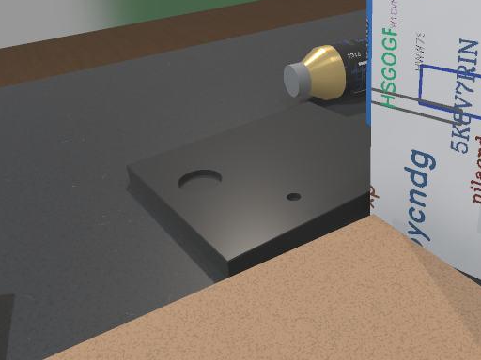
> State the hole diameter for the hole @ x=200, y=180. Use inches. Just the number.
1.2
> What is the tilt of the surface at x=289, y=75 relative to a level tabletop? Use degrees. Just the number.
90
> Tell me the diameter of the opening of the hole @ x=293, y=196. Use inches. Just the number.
0.4
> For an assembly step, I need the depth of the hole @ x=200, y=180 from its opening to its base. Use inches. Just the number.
0.2
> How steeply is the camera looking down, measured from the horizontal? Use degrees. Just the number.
30
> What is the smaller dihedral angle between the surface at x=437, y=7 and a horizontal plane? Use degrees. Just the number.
90
